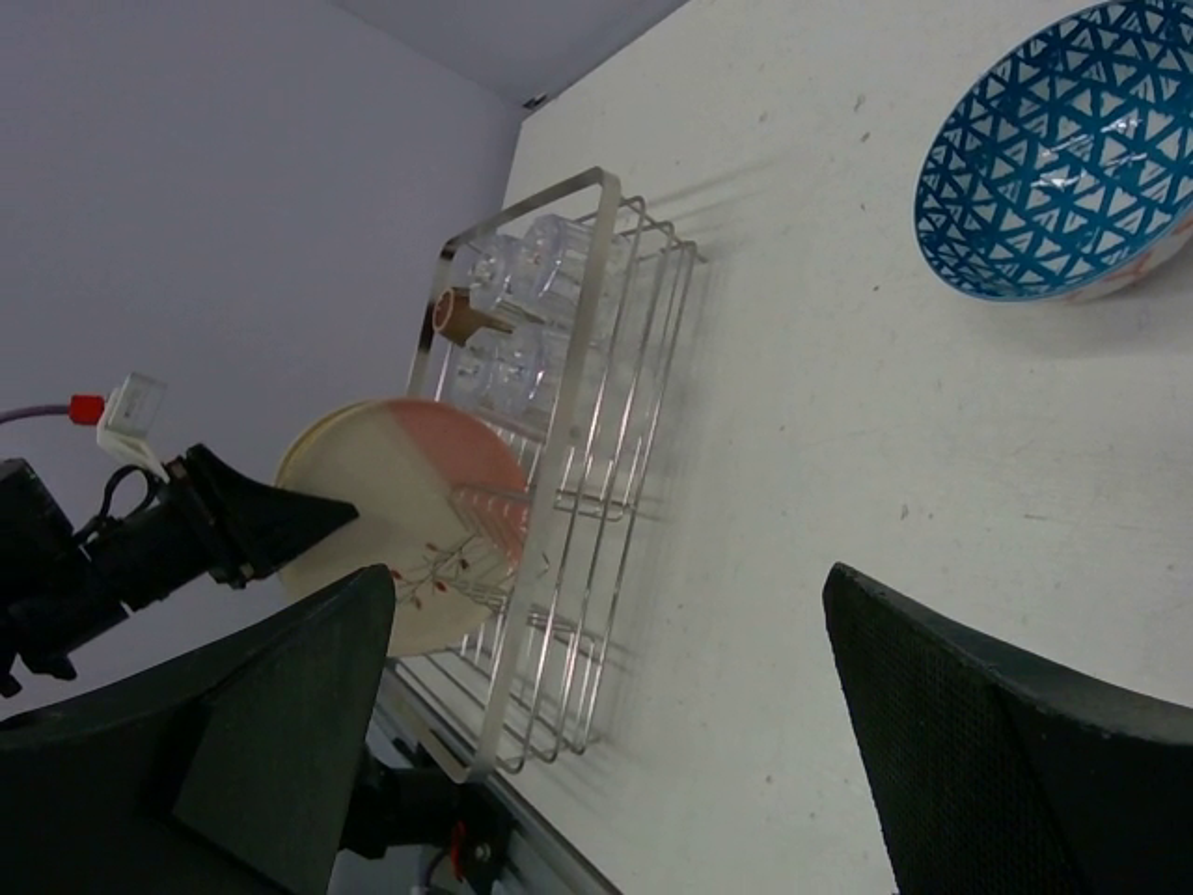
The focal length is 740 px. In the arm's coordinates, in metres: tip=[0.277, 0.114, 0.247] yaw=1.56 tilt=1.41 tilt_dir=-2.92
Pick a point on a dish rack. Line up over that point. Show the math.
Dish rack: pixel (504, 700)
Spot straight below the gripper: (1117, 651)
Offset right in the picture ≈ -0.294 m
Offset up in the picture ≈ 0.001 m
Picture right, in the arm's axes = (cos(yaw), sin(yaw)) = (cos(1.56), sin(1.56)) = (0.011, 1.000)
Picture up, in the arm's axes = (-sin(yaw), cos(yaw)) = (-1.000, 0.011)
Move = offset right × picture right + offset up × picture up = -0.294 × (0.011, 1.000) + 0.001 × (-1.000, 0.011) = (-0.004, -0.294) m
New position = tip + move = (0.277, 0.114) + (-0.004, -0.294) = (0.273, -0.180) m
Distance to move = √((-0.004)² + (-0.294)²) = 0.294 m
Lined up already (within 0.02 m)? 0.294 ≥ 0.02, so no
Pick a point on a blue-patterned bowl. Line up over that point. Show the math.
Blue-patterned bowl: pixel (1054, 194)
Spot straight below the gripper: (1117, 651)
Offset right in the picture ≈ 0.030 m, after correcting for the viewing angle (in raw pixels, the point is left of the landing spot)
Offset up in the picture ≈ 0.188 m
Picture right, in the arm's axes = (cos(yaw), sin(yaw)) = (cos(1.56), sin(1.56)) = (0.011, 1.000)
Picture up, in the arm's axes = (-sin(yaw), cos(yaw)) = (-1.000, 0.011)
Move = offset right × picture right + offset up × picture up = 0.030 × (0.011, 1.000) + 0.188 × (-1.000, 0.011) = (-0.188, 0.032) m
New position = tip + move = (0.277, 0.114) + (-0.188, 0.032) = (0.089, 0.146) m
Distance to move = √((-0.188)² + 0.032²) = 0.191 m
Lined up already (within 0.02 m)? 0.191 ≥ 0.02, so no
